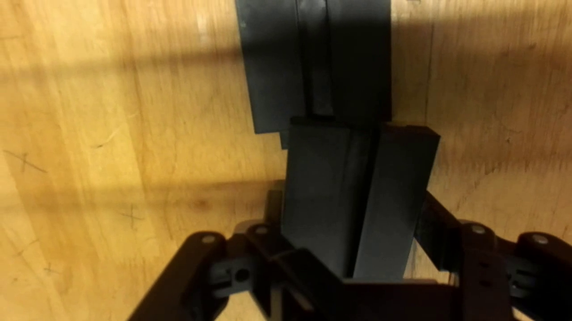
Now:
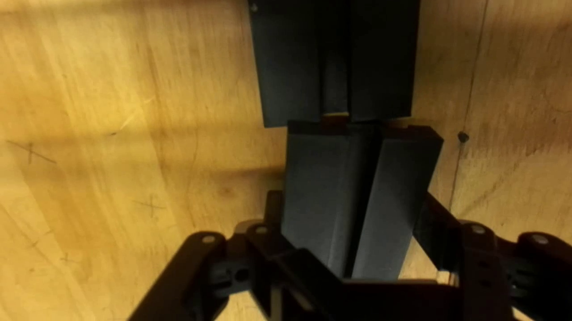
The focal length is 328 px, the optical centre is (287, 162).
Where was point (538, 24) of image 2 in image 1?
[481, 51]
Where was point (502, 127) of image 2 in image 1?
[460, 146]
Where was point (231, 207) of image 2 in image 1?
[206, 220]
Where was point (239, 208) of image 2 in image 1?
[214, 220]
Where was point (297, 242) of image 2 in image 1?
moved
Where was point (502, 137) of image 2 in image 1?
[461, 156]
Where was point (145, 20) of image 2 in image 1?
[133, 45]
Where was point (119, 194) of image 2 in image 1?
[102, 204]
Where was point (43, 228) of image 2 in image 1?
[29, 236]
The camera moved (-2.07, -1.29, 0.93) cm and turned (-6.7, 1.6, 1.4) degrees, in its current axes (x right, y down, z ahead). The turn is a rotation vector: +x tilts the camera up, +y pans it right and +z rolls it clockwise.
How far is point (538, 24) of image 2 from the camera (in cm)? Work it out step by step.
Same point in image 1: (481, 51)
Lens distortion: small
Without the rotation = (481, 51) rotated by (6.7, -1.6, -1.4) degrees = (475, 4)
Shift in x = 475 - 538 = -63 px
Pixels from centre = 475 - 287 = 188 px
Depth = (focal length × move right - pixels from centre × move ahead) / shift = (328 × (-2.07) - 188 × 0.93) / (-63) = (-678.96 - 174.84) / (-63) = -853.8 / (-63) = 13.6 cm
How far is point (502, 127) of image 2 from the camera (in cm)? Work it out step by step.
Same point in image 1: (460, 146)
Lens distortion: small
Without the rotation = (460, 146) rotated by (6.7, -1.6, -1.4) degrees = (450, 104)
Shift in x = 450 - 502 = -52 px
Pixels from centre = 450 - 287 = 163 px
Depth = (focal length × move right - pixels from centre × move ahead) / shift = (328 × (-2.07) - 163 × 0.93) / (-52) = (-678.96 - 151.59) / (-52) = -830.55 / (-52) = 16.0 cm
